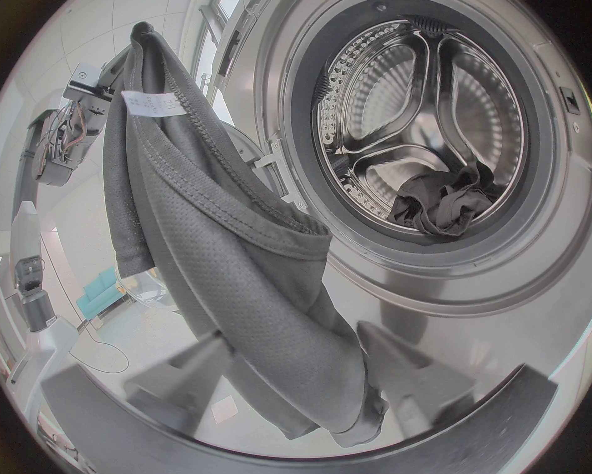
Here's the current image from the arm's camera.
The range from the camera to point (410,231) is 9in.
Point (382,171) appears at a camera distance of 16in.
The 3D distance between point (382,171) and point (386,221) comes to 10in.
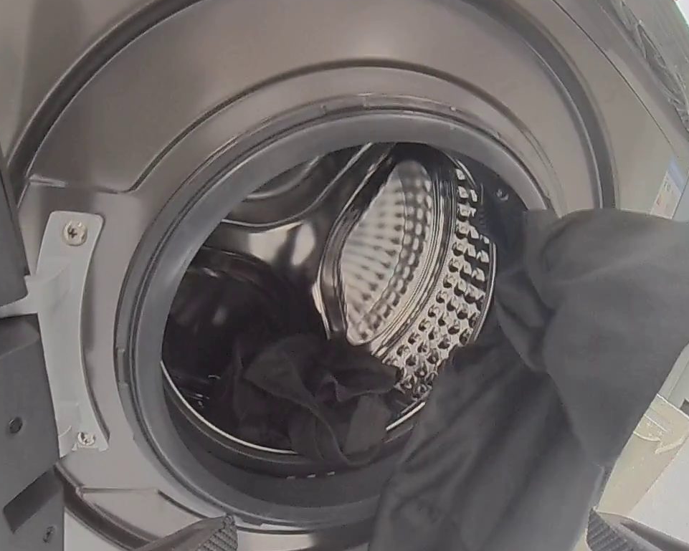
The range from the camera to point (351,61) is 7in.
Point (105,258) appears at a camera distance of 6in.
The 3D distance between point (105,258) and point (547,33) comes to 10in.
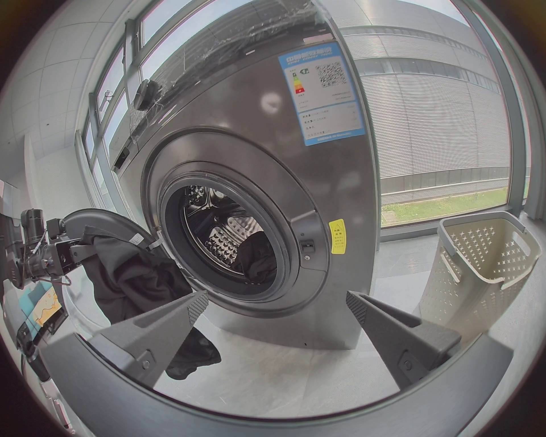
The range from the camera to point (357,176) is 6in.
Point (270,191) appears at a camera distance of 8in.
The 3D distance between point (370,302) and point (287,105) comes to 7in.
